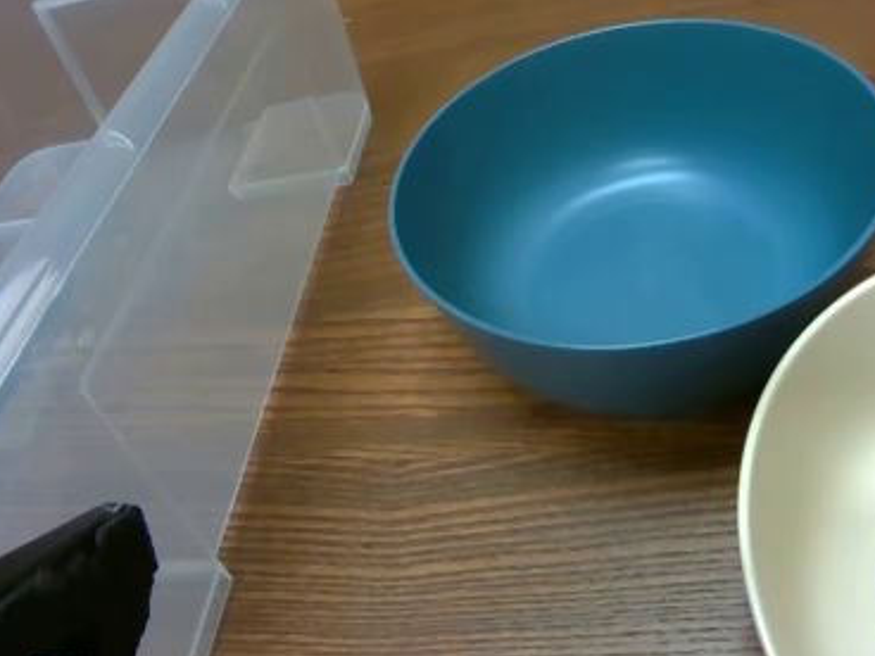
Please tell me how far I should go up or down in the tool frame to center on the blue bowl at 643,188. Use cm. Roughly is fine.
It's 4 cm down.

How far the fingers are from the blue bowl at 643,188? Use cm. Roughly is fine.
26 cm, roughly.

